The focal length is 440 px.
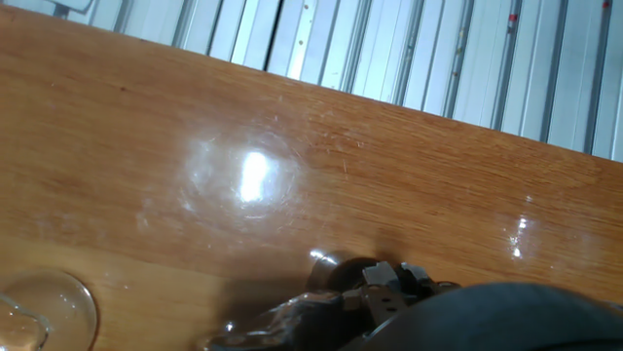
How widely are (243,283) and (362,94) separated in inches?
7.08

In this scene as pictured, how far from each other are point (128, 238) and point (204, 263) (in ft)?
0.19

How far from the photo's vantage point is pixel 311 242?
34.5cm

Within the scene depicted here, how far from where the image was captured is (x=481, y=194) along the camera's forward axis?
371 mm

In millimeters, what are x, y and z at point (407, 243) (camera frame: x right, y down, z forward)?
(72, 52, 357)

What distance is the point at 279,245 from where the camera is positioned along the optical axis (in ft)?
1.12

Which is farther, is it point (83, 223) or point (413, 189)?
point (413, 189)

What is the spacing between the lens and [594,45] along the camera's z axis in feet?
1.34

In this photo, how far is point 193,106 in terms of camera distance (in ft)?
1.12

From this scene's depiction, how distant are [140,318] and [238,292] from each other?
0.234ft

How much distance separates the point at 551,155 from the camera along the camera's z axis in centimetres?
38.6

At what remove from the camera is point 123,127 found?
1.089 feet

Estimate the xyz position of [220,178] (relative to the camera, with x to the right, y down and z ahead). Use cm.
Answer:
(-7.5, 0.0, 33.9)

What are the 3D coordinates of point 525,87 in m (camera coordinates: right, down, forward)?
(0.184, -0.081, 0.393)

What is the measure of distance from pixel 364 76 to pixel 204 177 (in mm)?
156

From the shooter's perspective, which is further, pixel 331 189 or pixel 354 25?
pixel 354 25

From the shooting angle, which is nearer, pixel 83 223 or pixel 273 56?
pixel 83 223

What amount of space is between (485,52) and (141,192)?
0.31 metres

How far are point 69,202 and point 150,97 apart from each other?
0.10m

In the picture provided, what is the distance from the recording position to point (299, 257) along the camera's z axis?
34.2cm

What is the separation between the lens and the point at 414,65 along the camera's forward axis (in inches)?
14.92
